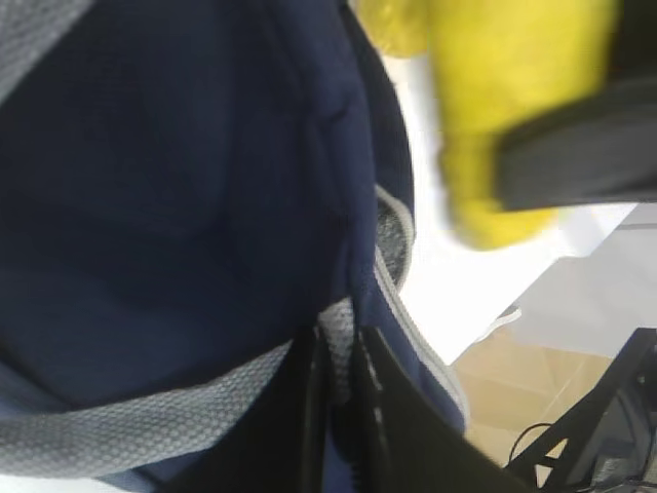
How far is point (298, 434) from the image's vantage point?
74 millimetres

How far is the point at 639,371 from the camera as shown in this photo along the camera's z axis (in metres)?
0.588

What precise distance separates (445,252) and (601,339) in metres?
1.310

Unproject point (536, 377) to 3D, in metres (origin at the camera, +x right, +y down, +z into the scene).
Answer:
(0.748, 0.533, 1.833)

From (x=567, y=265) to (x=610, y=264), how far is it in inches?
3.95

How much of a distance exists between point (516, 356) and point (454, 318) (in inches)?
59.65

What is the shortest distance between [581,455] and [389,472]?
2.044ft

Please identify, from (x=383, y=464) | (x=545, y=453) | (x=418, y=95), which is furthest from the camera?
(x=545, y=453)

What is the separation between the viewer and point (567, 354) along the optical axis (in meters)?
1.938

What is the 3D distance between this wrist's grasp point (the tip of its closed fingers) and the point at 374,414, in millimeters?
41

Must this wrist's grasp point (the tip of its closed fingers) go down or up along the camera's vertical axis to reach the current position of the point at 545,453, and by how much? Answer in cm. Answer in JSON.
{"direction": "down", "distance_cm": 23.5}

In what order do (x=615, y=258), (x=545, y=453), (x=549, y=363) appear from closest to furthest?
(x=545, y=453)
(x=615, y=258)
(x=549, y=363)

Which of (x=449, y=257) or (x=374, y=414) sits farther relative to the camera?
(x=449, y=257)

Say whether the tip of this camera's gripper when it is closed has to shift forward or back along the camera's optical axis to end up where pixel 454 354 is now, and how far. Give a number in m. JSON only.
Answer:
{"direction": "forward", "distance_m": 0.288}

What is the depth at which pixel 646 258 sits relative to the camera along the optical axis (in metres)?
1.156

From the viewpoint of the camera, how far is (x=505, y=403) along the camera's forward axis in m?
1.722

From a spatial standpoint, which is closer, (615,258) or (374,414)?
(374,414)

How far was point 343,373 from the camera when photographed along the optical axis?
0.106m

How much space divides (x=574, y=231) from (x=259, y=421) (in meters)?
0.514

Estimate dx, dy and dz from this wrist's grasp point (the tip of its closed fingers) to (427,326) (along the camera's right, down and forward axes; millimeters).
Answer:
(74, 43, 272)

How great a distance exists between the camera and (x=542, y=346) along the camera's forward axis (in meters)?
1.691

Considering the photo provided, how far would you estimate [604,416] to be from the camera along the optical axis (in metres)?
0.573

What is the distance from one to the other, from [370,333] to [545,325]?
5.304 ft

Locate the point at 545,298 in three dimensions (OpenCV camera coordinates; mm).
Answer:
(619, 196, 1449)

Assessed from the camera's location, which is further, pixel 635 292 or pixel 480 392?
pixel 480 392

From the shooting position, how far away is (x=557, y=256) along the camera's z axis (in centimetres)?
50.0

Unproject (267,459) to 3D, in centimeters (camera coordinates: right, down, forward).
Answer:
(-0.8, 3.1, 6.7)
